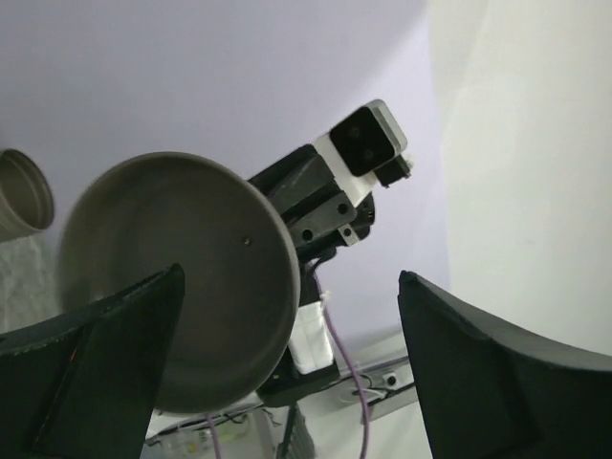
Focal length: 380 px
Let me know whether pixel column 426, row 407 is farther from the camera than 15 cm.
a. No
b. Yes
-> a. No
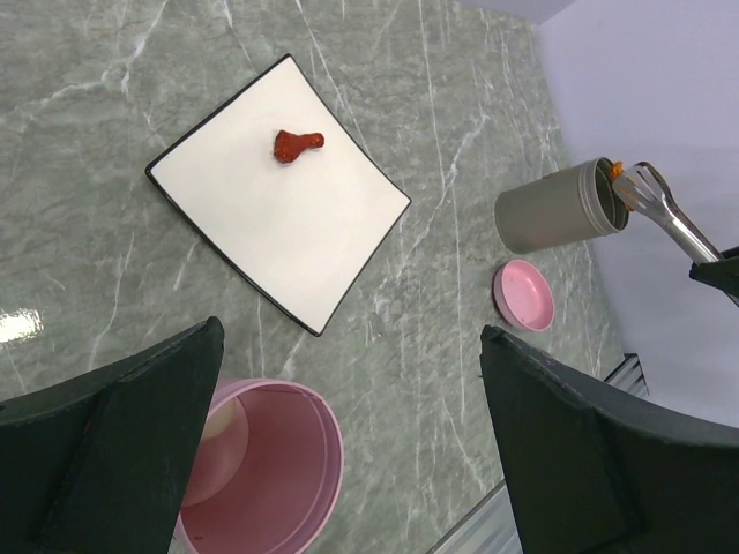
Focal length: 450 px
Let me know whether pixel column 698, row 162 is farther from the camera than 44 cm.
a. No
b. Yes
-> b. Yes
